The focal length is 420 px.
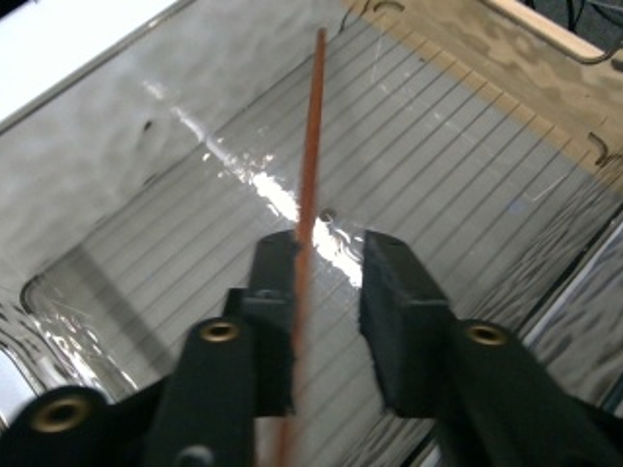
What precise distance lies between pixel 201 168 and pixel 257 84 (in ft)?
0.173

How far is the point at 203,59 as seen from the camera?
0.177 meters

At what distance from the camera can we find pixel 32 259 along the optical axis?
179 millimetres

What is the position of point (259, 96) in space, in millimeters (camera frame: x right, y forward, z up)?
(-28, 224, 73)

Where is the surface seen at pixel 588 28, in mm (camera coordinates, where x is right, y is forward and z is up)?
(119, 189, 89)

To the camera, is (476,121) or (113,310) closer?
(113,310)

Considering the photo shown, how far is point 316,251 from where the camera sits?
0.194 meters

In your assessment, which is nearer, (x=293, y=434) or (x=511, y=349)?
(x=511, y=349)

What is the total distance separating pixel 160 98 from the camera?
0.174 metres

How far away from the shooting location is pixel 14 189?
0.149 m

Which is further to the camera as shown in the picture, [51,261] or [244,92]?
[244,92]

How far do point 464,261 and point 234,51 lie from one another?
0.457ft

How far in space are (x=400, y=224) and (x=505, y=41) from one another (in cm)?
11.1

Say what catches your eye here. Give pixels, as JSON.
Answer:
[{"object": "thin brown chopstick", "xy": [312, 146]}]

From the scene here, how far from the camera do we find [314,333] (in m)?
0.181

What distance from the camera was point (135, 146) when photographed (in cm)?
18.2

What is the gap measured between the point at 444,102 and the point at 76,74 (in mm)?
172

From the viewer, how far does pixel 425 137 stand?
0.216 m
